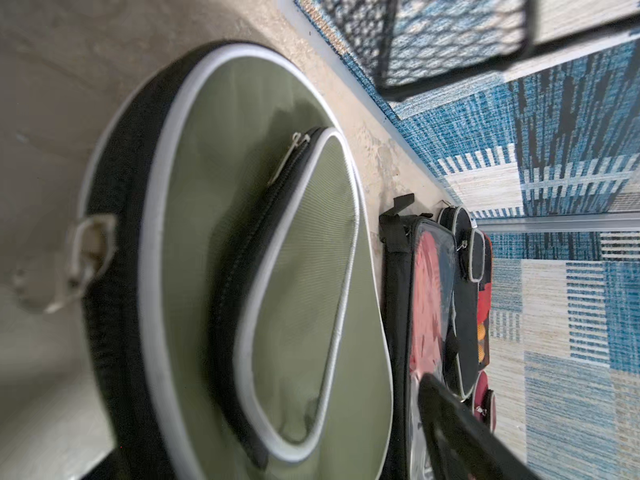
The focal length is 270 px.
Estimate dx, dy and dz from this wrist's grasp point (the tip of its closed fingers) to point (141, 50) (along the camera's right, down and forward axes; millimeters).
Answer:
(-68, -119, 7)

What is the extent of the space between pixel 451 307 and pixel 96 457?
1.351ft

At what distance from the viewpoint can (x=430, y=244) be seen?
1.038 ft

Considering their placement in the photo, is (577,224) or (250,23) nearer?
(250,23)

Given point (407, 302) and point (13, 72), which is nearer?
point (13, 72)

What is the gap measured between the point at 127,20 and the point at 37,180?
0.219 feet

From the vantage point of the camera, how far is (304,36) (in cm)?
18.8

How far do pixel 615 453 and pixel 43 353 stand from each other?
3.080 ft

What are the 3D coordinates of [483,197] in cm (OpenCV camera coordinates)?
(36.0, -9.0, 60.6)

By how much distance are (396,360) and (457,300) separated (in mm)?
203

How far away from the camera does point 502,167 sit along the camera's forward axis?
0.468 metres

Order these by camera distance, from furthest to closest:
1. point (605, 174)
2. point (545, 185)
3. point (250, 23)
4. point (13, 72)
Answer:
point (545, 185) > point (605, 174) > point (250, 23) > point (13, 72)

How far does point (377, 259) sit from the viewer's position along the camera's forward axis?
0.263m

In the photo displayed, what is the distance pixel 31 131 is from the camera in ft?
0.261

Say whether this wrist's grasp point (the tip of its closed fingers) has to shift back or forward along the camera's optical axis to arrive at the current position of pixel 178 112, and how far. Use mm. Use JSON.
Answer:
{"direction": "back", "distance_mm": 22}

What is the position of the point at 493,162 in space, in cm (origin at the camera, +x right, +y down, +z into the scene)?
(28.7, -12.1, 45.2)

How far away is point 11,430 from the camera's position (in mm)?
78

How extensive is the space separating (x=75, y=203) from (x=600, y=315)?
0.911 meters

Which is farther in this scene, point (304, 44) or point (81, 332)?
point (304, 44)

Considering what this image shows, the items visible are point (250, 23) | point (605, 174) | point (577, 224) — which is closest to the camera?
point (250, 23)

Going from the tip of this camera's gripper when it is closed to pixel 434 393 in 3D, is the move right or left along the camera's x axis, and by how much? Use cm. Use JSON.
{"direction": "right", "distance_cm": 3.9}

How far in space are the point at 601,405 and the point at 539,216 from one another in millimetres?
403

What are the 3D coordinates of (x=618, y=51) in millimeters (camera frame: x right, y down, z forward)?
(258, -153, 238)

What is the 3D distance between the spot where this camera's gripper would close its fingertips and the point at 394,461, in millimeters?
224

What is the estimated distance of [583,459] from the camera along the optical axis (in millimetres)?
613

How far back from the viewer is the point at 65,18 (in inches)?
3.36

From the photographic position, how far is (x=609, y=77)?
0.874 feet
